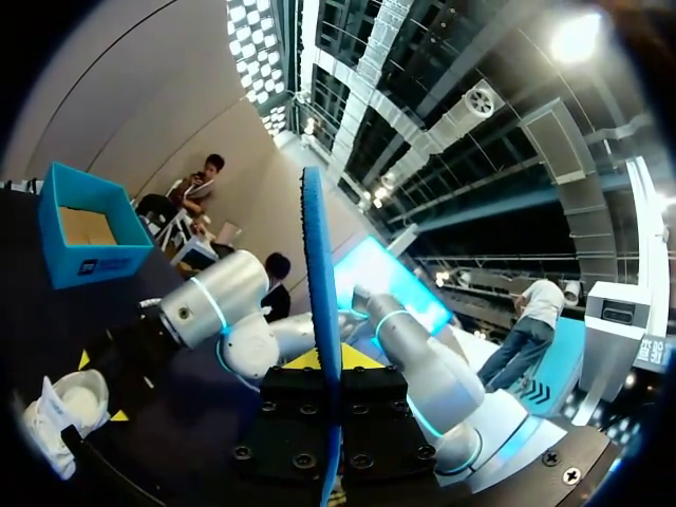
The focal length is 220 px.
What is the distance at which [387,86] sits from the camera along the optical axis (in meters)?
3.543

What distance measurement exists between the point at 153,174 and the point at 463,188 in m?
5.852

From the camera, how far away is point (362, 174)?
7.221 m

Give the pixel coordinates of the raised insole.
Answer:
(321, 317)

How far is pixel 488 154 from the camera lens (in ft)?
11.081

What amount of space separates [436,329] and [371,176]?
6203mm

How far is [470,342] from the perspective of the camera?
2.631 m

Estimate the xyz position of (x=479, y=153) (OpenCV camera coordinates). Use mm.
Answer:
(2941, -2163, 3540)

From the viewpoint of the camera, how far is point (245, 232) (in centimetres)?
220.3

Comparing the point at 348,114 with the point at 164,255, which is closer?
the point at 164,255

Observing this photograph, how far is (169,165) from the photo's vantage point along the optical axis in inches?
67.12

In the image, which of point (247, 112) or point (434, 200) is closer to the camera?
point (247, 112)

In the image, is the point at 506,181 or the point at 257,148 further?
the point at 506,181

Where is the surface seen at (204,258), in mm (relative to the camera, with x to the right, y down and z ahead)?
(-1060, -4, 1580)

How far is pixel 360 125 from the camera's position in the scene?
4.831 metres

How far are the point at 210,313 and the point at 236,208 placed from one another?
221.5cm

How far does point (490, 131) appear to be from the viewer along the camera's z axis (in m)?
2.931

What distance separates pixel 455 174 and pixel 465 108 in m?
2.175
